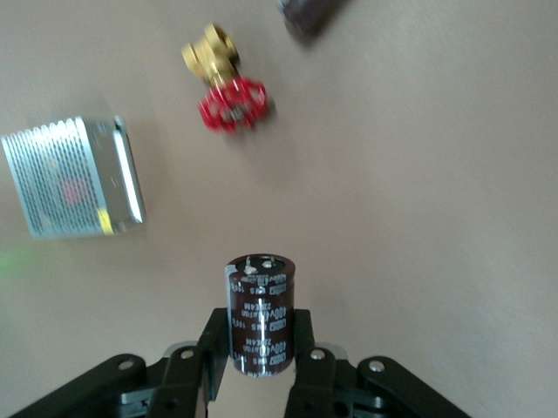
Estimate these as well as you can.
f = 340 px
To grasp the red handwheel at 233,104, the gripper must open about 49 millimetres.
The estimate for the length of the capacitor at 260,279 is 53 millimetres.
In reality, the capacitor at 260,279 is 28 millimetres wide.
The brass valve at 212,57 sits 249 millimetres from the camera.
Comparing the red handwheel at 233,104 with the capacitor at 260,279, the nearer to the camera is the capacitor.
